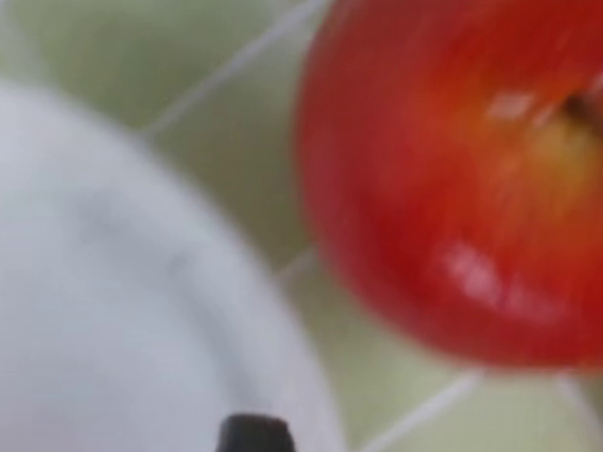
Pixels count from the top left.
Are the camera and the point at column 223, row 264 less than 9 centimetres apart?
Nope
Can you tell me whether the point at column 104, row 392 or the point at column 530, row 179 is closer to the camera? Answer in a sentence.
The point at column 530, row 179 is closest.
What distance is the point at column 12, row 76 from the camera at? Tell me briefly.
22.7 centimetres or so.
What is the depth value of the point at column 274, row 298? Tell me briefly.
About 21.0 centimetres.
Compute the depth of the point at column 100, row 12 in camera coordinates. Tell me briefly.
Depth: 22.8 centimetres.
